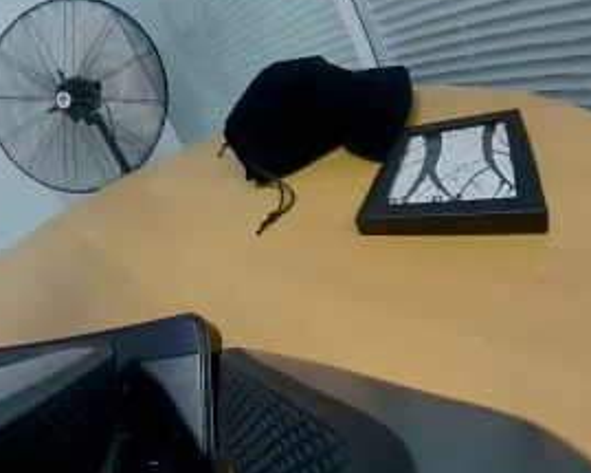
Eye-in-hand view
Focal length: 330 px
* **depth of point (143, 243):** 35cm
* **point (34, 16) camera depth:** 74cm
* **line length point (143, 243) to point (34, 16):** 110cm
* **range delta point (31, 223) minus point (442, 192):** 97cm
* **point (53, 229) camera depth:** 56cm
